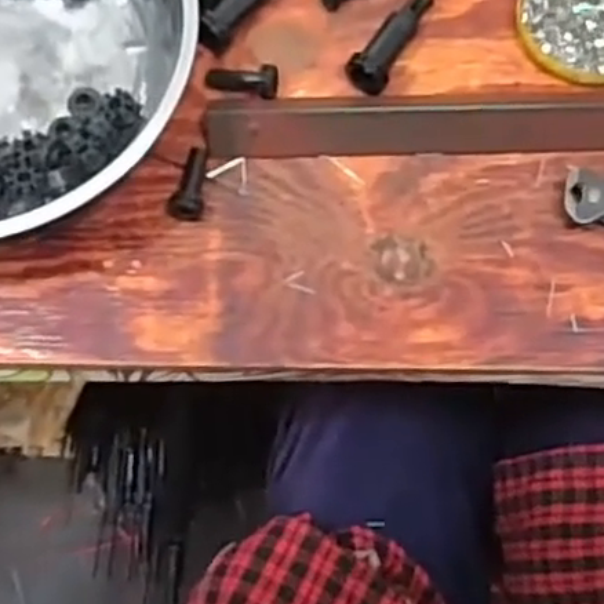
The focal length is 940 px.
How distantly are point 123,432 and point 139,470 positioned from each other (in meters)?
0.05

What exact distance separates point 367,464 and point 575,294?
19.7 centimetres

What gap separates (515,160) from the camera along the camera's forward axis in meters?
0.50

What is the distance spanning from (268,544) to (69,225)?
21.0cm

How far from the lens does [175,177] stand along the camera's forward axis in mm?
503

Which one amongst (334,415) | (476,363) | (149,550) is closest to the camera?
(476,363)

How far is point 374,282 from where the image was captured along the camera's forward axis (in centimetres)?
48.9

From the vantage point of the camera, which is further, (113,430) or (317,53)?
(113,430)

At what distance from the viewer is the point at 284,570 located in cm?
52.8

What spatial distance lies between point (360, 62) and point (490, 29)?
8.7cm

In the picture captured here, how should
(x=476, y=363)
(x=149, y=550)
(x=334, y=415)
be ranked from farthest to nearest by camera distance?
1. (x=149, y=550)
2. (x=334, y=415)
3. (x=476, y=363)

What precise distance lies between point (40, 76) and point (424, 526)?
363mm

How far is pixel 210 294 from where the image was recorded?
0.49 meters

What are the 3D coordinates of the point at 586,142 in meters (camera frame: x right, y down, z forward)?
(0.156, -0.087, 0.506)

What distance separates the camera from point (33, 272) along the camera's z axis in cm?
49.9

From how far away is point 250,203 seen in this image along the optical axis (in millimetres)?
505

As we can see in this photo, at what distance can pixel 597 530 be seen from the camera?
1.918 ft

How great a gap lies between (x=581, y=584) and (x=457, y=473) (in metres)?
0.10

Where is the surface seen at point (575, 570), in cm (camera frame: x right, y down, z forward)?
(17.3, 16.9, 58.9)

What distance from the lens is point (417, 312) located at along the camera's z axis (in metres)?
0.48

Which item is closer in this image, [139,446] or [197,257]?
[197,257]

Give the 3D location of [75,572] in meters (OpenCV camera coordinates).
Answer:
(-0.281, 0.337, 1.187)

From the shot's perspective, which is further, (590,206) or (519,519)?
(519,519)
